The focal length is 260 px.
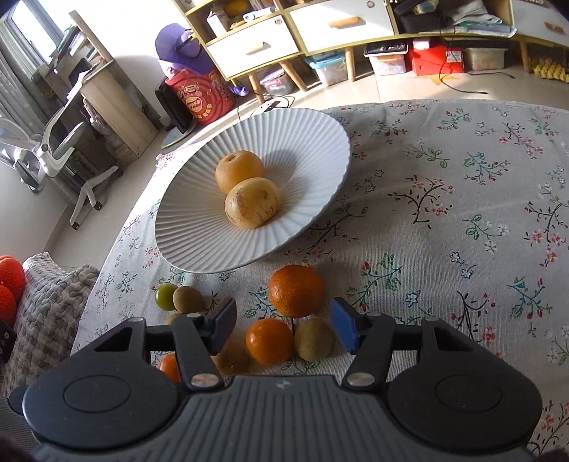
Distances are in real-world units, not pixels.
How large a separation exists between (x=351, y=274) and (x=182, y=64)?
1.243m

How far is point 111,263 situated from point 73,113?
181.3cm

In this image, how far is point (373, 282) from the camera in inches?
6.58

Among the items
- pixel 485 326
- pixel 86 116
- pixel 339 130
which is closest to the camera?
pixel 485 326

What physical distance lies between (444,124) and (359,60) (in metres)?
0.936

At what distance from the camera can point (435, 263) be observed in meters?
0.155

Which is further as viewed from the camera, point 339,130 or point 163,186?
point 163,186

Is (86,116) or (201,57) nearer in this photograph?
(201,57)

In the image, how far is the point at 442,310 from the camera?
137 millimetres

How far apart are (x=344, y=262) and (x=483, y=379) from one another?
14.1 cm

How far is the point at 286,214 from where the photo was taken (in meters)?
0.210

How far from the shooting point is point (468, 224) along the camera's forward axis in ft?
0.519

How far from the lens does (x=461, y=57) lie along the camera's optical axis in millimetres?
655

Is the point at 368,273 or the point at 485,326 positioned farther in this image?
the point at 368,273

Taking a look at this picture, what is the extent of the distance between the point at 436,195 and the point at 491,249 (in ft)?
0.205

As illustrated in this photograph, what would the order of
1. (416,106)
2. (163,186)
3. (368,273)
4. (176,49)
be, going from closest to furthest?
(368,273) → (416,106) → (163,186) → (176,49)

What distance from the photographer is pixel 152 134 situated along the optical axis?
5.297ft

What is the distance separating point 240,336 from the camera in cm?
19.1

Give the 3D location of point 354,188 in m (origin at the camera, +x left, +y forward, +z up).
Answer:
(-0.062, 0.222, 0.046)

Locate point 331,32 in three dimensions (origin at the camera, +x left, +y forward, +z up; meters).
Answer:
(-0.183, 0.747, 0.779)

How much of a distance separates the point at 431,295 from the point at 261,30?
107.3 centimetres

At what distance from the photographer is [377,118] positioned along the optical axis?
255 mm

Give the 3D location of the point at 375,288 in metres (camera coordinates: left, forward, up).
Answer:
(-0.061, 0.164, -0.031)
